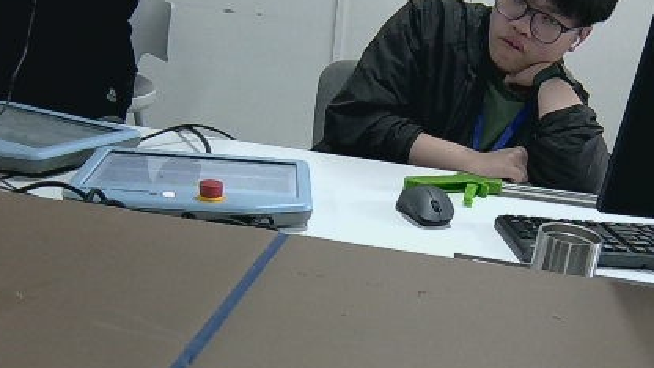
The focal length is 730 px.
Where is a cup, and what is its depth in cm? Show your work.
Position in the image: (566, 247)
Endpoints: (534, 243), (597, 255)
Span in pixels = √((597 − 534)² + (255 − 243)²) = 64 px
True span ≈ 5.6 cm
Depth = focal length × true span / span in pixels = 730 × 5.6 / 64 = 63.9 cm
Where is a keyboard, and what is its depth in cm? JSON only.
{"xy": [632, 244], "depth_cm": 96.5}
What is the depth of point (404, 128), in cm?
130.4
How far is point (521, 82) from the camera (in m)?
1.34
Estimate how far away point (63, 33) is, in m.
1.51
